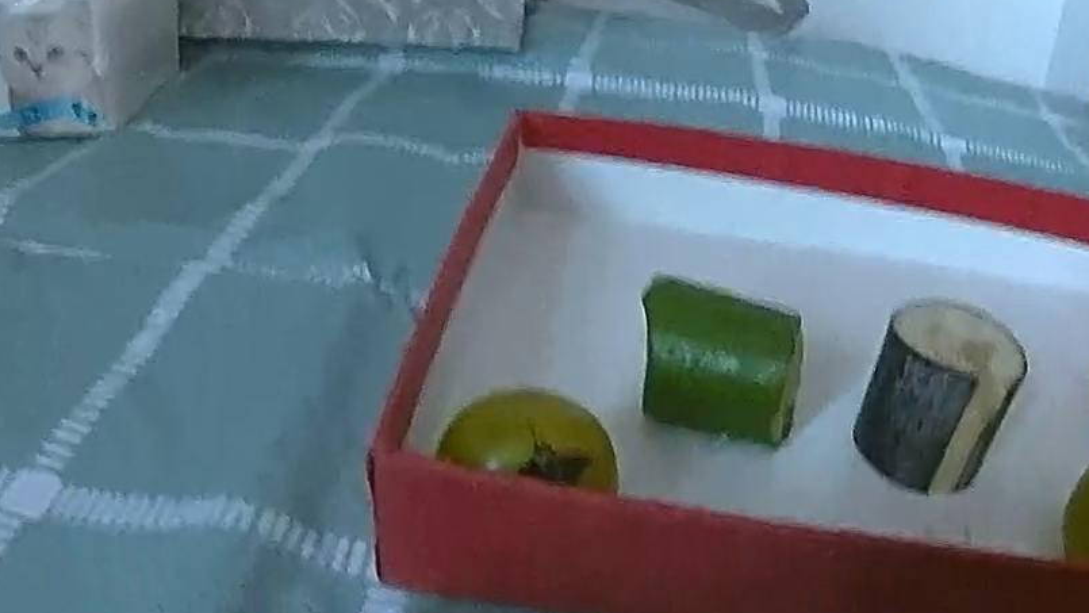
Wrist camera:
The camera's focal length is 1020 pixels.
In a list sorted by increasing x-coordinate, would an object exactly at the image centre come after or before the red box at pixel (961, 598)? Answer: Before
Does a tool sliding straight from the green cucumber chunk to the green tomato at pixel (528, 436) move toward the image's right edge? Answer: No
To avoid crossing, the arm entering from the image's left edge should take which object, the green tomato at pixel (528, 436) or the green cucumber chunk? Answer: The green tomato
